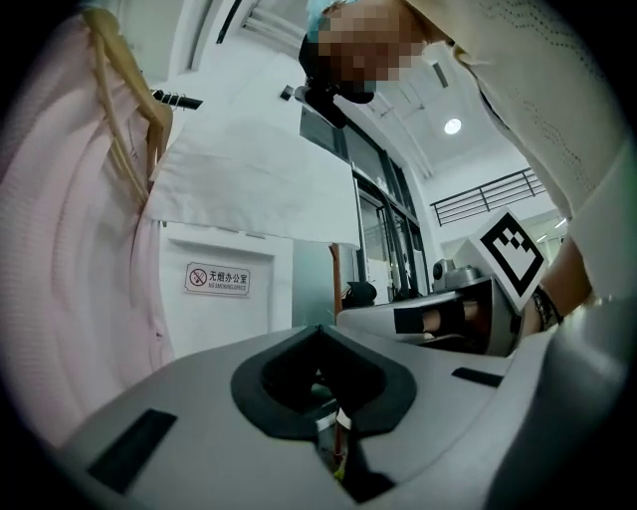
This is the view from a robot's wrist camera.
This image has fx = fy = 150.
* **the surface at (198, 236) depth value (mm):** 450
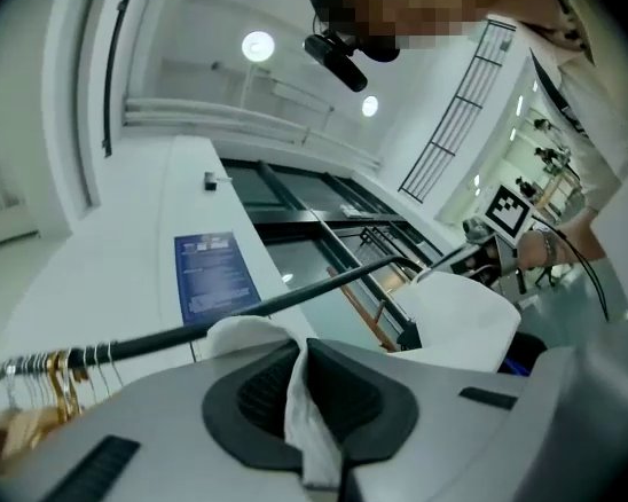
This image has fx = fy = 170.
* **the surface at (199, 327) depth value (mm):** 184
